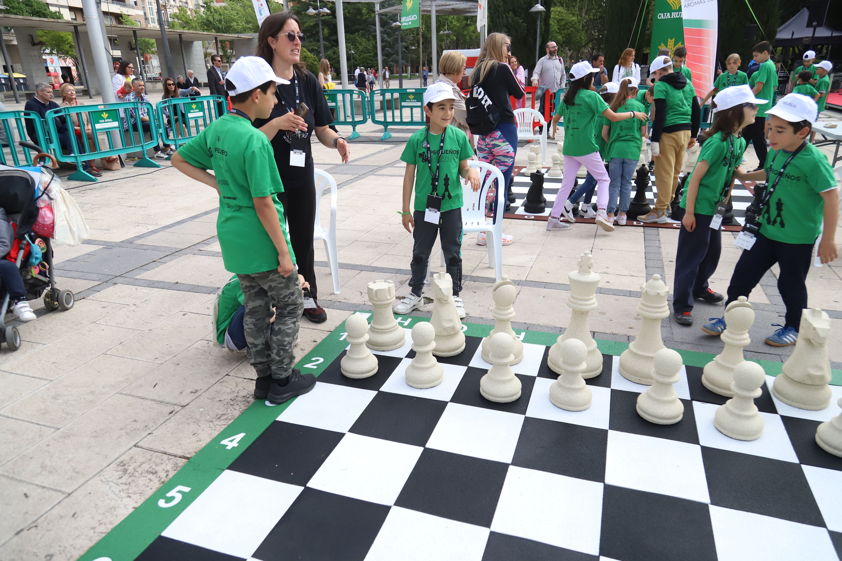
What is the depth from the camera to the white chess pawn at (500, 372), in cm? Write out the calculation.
Opposite edges: (500, 332), (500, 402)
Real size across the line of sight: about 33.2 cm
Size in the image = 402 - 332 = 70 px
Focal length: about 520 px
Distance = focal length * real size / size in the image = 520 * 33.2 / 70 = 246.6 cm
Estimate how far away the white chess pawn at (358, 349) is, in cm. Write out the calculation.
Opposite edges: (358, 313), (358, 378)
Real size across the line of sight: about 34.3 cm
Size in the image = 378 - 313 = 65 px
Distance = focal length * real size / size in the image = 520 * 34.3 / 65 = 274.4 cm
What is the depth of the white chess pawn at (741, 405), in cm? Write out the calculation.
Opposite edges: (753, 362), (734, 439)
Real size across the line of sight: about 32.8 cm
Size in the image = sqrt((753 - 734)^2 + (439 - 362)^2) = 79 px
Distance = focal length * real size / size in the image = 520 * 32.8 / 79 = 215.9 cm
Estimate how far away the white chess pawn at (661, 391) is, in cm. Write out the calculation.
Opposite edges: (664, 348), (663, 424)
Real size across the line of sight: about 33.2 cm
Size in the image = sqrt((664 - 663)^2 + (424 - 348)^2) = 76 px
Distance = focal length * real size / size in the image = 520 * 33.2 / 76 = 227.2 cm
